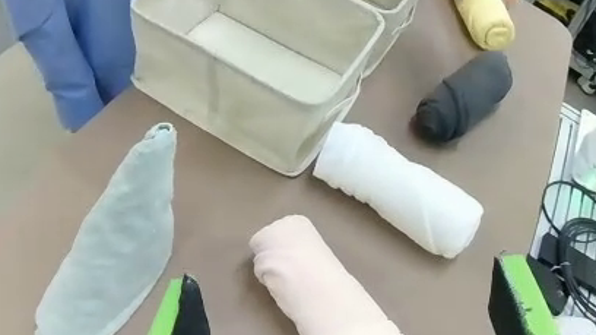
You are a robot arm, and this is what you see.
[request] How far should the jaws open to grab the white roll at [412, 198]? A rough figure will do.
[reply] Around 74 mm
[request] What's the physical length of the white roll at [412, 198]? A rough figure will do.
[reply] Around 211 mm
